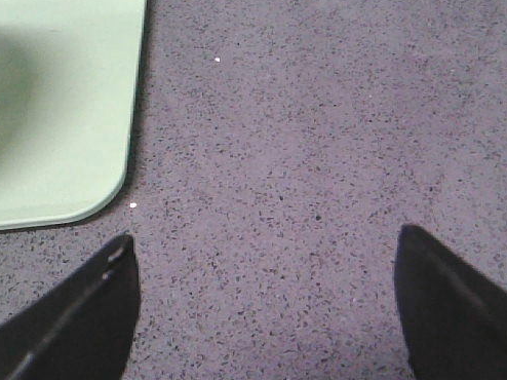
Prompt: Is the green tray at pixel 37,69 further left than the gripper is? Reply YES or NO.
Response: YES

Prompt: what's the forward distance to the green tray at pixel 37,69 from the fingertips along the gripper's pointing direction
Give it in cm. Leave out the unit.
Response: 30.3

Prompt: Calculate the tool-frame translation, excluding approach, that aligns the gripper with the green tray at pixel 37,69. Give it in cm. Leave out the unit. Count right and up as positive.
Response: -18.8, -2.8

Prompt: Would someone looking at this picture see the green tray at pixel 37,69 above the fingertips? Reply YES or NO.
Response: YES

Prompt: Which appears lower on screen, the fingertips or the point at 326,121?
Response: the fingertips

